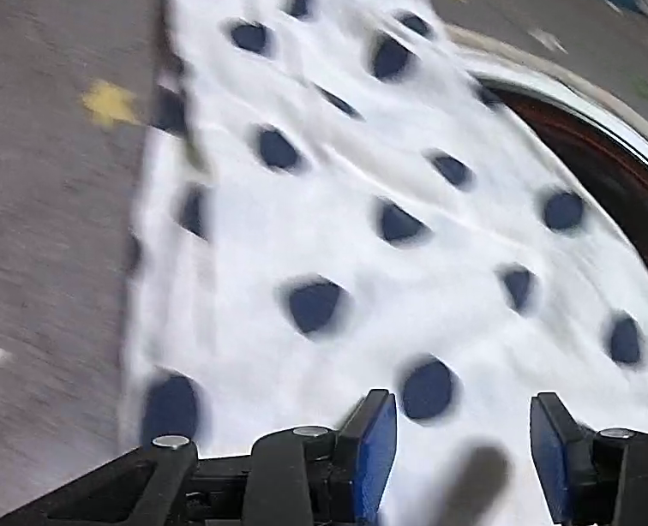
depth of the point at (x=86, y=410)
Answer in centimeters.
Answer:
Maybe 14.8 centimeters.
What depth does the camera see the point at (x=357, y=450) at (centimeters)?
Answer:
Roughly 10.7 centimeters.
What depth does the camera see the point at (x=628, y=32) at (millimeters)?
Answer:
That's 459 millimeters.
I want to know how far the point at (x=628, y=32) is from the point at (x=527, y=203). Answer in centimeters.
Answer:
Estimated: 31.8 centimeters.
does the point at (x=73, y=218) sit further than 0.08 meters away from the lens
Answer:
Yes
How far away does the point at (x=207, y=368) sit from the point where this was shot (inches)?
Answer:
I'd say 6.1 inches.
